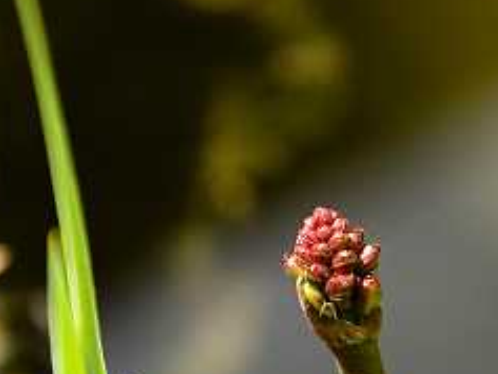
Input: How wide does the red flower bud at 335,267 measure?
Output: 2.2 centimetres
